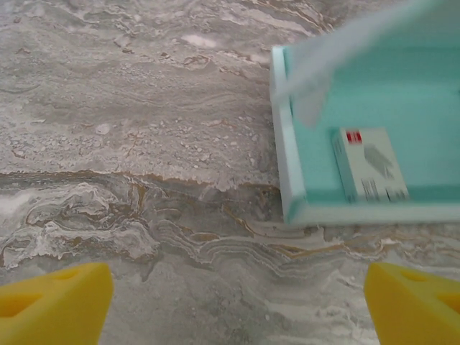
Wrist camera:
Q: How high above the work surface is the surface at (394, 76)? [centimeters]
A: It's 1.6cm up.
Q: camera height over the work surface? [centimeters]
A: It's 17.3cm up.
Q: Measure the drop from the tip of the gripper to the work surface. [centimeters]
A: I'd estimate 7.4cm.
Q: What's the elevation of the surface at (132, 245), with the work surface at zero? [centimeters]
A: Its height is 0.0cm.
